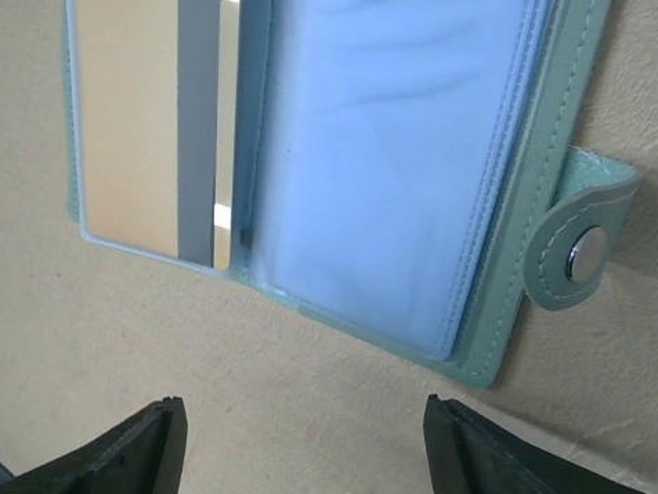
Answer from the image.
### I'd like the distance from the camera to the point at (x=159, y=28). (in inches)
6.3

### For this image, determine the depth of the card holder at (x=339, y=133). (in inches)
5.9

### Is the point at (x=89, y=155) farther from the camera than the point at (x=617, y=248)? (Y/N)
Y

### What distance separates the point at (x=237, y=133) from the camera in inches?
6.4

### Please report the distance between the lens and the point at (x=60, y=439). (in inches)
10.9

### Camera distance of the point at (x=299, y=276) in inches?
6.6

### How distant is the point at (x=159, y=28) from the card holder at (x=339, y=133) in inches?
2.2

